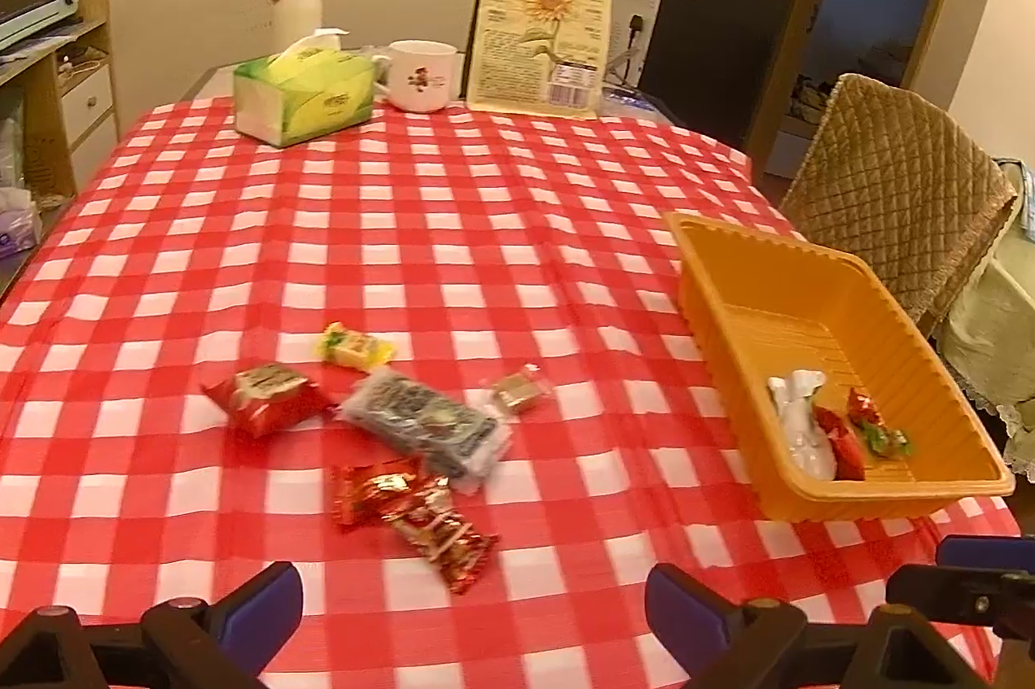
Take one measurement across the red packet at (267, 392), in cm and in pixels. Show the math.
Actual size ~ 3.7 cm
Edge pixels: (256, 367), (284, 430)
Size in the image = sqrt((284 - 256)**2 + (430 - 367)**2) = 69 px
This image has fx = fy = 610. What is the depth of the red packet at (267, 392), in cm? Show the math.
Depth = focal length * actual size / size in the image = 610 * 3.7 / 69 = 32.7 cm
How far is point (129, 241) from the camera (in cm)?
43.5
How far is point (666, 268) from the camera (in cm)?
51.0
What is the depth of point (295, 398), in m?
0.314
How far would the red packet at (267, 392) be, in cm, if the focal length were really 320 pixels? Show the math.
Depth = focal length * actual size / size in the image = 320 * 3.7 / 69 = 17.2 cm
